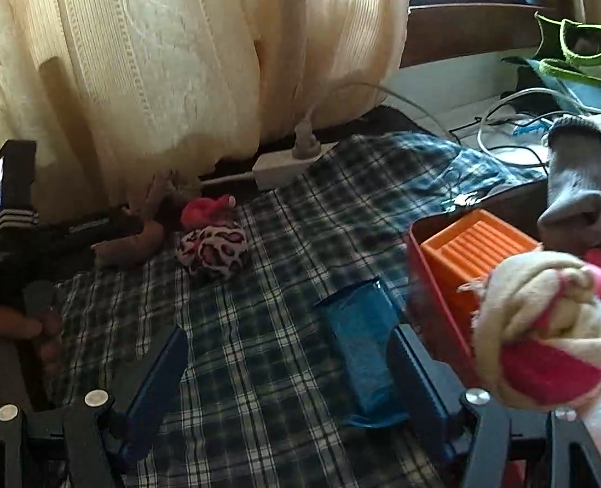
**Question:** whether the spot at (x=462, y=399) is farther from the viewer than the spot at (x=203, y=183)
A. Yes B. No
**Answer:** B

**Question:** checking depth order, the spot at (x=541, y=375) or the spot at (x=468, y=9) nearer the camera?
A. the spot at (x=541, y=375) B. the spot at (x=468, y=9)
**Answer:** A

**Question:** Range to the spot at (x=207, y=274)?
A. 0.281 m B. 0.599 m
**Answer:** A

**Question:** If you measured from the camera, would the spot at (x=220, y=117) or the spot at (x=153, y=91) be closer?
A. the spot at (x=153, y=91) B. the spot at (x=220, y=117)
**Answer:** A

